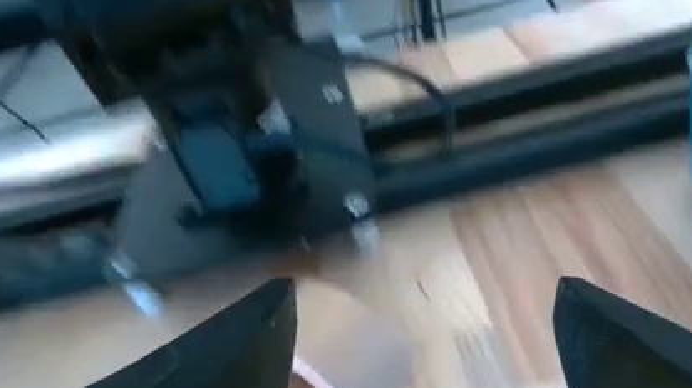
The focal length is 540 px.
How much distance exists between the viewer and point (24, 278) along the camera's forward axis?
10.41 inches

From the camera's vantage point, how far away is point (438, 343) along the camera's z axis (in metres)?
0.189

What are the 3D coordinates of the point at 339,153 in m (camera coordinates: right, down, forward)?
(-0.002, -0.017, 0.229)

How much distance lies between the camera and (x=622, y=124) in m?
0.245

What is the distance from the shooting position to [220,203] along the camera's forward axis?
0.229 meters

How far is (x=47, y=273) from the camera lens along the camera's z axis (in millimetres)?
265

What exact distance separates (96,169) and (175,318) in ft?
0.381

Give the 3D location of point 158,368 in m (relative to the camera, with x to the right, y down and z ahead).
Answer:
(-0.023, 0.022, 0.067)

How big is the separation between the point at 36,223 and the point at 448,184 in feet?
0.683

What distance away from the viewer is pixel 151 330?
9.11 inches

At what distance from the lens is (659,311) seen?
175 mm

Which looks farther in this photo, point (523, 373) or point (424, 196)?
point (424, 196)

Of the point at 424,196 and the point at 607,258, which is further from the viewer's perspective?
the point at 424,196

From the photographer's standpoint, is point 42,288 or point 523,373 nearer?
point 523,373

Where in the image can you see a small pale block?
(354, 365)

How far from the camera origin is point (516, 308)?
0.627 feet

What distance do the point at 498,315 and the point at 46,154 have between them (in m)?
0.282

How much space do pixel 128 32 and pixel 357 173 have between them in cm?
10.4
